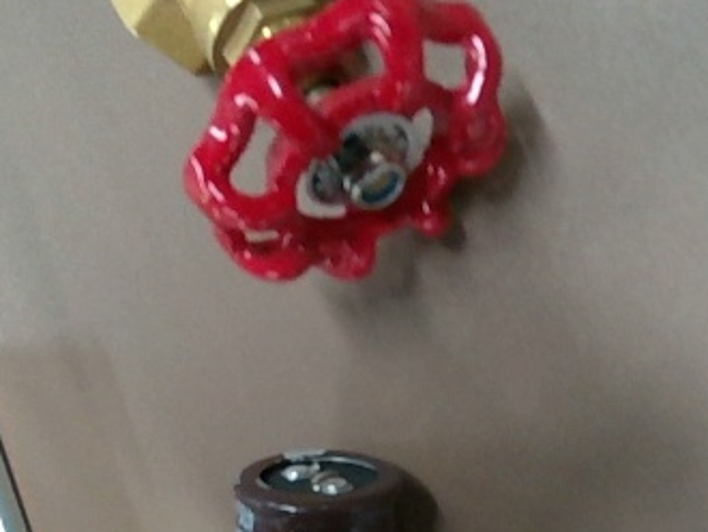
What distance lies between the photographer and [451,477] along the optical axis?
154 mm

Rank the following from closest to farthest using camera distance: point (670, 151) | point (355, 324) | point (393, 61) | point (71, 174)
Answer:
1. point (393, 61)
2. point (670, 151)
3. point (355, 324)
4. point (71, 174)

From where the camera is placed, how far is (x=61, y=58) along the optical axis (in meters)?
0.192

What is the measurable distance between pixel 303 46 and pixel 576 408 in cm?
7.6

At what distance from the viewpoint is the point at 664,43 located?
133 mm

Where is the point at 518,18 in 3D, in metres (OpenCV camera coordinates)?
(0.027, -0.041, 0.144)

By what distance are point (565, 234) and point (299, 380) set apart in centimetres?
6.1

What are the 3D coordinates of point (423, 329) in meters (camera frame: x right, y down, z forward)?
(0.013, 0.012, 0.155)

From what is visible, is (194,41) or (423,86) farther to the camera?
(194,41)

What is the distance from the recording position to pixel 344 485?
0.469 feet

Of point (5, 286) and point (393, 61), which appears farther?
point (5, 286)

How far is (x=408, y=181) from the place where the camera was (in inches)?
5.21

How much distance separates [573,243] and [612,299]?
0.011 metres

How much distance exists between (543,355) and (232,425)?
70 mm

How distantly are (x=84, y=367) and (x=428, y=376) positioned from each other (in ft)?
0.286

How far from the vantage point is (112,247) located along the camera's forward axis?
0.189m

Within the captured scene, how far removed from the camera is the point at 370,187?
12.8 centimetres

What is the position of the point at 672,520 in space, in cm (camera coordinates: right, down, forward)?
(5.4, 4.3, 13.5)

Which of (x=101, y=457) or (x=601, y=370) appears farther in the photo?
(x=101, y=457)

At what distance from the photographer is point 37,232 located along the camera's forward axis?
0.652ft

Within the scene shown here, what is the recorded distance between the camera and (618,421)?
13.9 centimetres

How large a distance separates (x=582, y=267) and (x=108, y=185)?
105 millimetres

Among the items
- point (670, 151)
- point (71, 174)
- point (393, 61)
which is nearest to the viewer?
point (393, 61)
